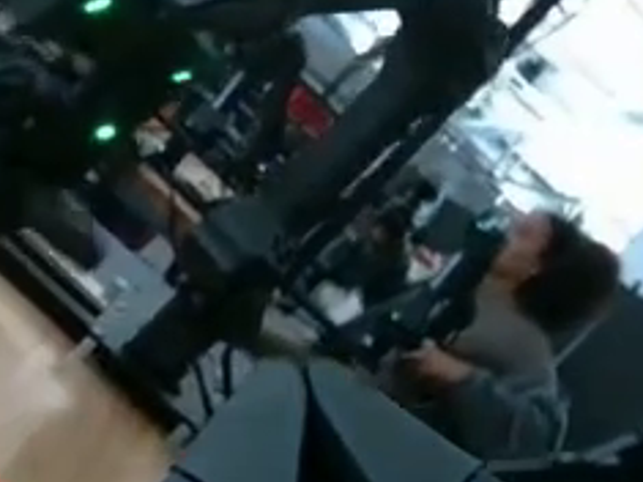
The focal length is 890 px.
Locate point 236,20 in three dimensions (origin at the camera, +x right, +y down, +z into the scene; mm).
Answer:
(-52, -132, 531)

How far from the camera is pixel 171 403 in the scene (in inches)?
28.81

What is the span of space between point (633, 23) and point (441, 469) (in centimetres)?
463.4

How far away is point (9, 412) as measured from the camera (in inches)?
21.64

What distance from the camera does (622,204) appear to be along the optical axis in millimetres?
4419

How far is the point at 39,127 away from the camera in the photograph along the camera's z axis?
520 millimetres

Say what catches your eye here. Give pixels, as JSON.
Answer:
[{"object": "person", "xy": [526, 302]}]

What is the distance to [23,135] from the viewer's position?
520 mm

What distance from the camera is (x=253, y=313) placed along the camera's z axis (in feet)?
2.437

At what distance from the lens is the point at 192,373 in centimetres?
77.1

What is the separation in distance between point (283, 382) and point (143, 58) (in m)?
0.453

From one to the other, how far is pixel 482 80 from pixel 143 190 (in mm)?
1183

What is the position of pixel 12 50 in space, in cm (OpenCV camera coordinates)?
(-17.7, -10.8, 49.0)

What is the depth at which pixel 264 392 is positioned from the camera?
0.092 meters
